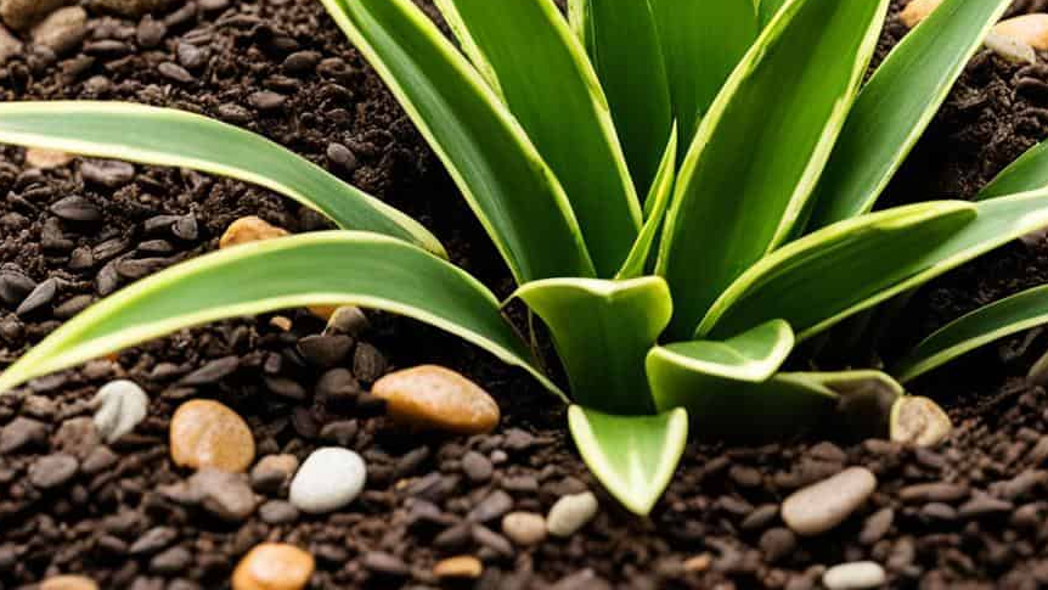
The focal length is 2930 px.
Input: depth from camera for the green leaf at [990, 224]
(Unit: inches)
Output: around 27.2in
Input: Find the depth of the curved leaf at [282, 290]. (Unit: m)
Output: around 0.666m
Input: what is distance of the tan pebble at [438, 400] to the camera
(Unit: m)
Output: around 0.711m
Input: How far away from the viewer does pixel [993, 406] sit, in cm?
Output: around 72.3cm
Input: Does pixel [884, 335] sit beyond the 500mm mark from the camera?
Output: yes
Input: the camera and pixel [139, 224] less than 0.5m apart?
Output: no
